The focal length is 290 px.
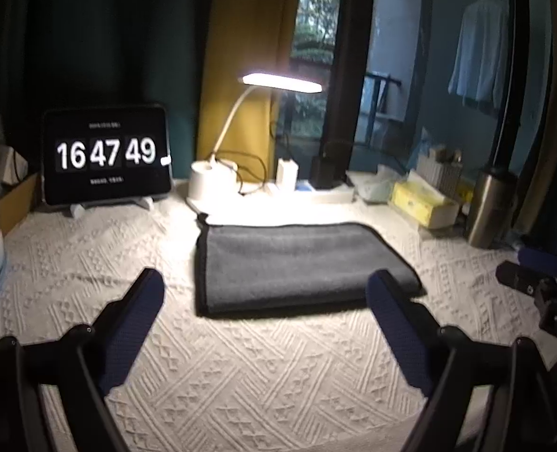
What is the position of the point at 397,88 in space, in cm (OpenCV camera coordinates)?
(108.7, -120.0, 224.9)

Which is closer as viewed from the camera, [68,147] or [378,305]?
[378,305]

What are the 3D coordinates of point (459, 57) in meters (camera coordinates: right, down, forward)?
(1.345, -1.176, 1.550)

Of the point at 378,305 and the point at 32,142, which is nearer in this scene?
the point at 378,305

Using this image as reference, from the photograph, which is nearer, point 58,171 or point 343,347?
point 343,347

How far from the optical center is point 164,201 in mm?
521

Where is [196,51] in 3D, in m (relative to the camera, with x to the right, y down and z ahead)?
(-0.154, -0.327, 0.461)

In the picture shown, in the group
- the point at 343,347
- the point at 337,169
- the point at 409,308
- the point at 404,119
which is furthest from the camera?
the point at 404,119

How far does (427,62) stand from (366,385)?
261.1 cm

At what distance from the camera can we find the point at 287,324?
31.5 cm

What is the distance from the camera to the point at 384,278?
0.107 metres

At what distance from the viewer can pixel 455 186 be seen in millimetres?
656

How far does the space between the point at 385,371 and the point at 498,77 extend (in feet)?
6.446

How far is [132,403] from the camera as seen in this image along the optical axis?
0.193 metres

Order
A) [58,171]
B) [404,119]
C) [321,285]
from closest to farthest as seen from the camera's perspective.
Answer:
[321,285] < [58,171] < [404,119]

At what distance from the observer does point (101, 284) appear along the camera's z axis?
1.003 feet

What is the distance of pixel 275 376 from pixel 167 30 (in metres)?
0.563

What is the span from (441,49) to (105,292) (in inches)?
103.81

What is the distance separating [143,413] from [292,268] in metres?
0.261

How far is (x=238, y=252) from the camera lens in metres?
0.395

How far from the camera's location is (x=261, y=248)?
408mm

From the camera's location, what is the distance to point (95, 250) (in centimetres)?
35.7

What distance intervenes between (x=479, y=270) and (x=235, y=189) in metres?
0.512
